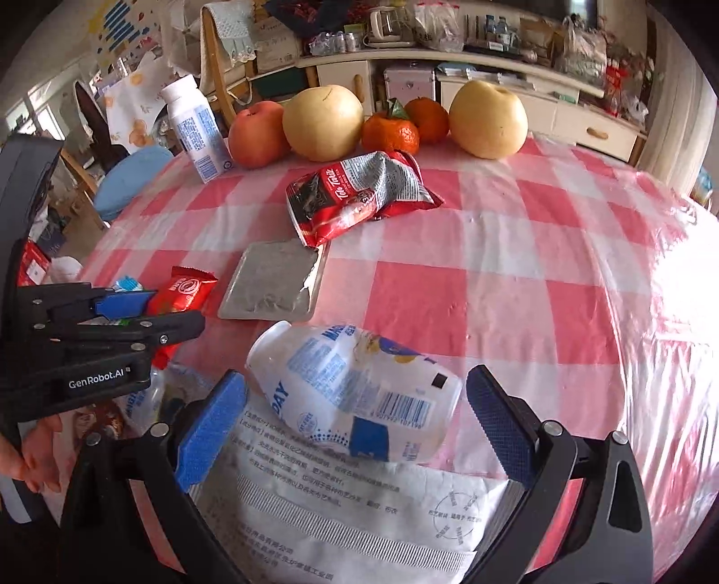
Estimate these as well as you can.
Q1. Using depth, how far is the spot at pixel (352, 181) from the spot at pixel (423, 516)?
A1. 21cm

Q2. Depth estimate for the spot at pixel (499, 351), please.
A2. 13cm

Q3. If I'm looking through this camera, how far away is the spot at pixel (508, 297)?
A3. 14cm

